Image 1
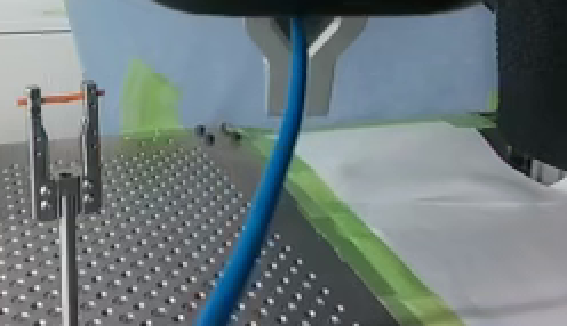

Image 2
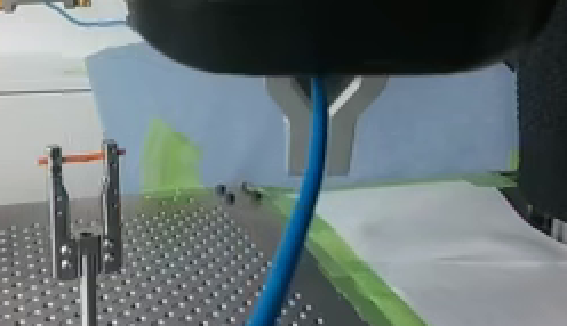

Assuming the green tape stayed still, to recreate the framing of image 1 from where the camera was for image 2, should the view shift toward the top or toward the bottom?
toward the bottom
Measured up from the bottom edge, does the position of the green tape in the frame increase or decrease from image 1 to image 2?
decrease
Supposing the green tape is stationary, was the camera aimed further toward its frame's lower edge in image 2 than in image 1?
no
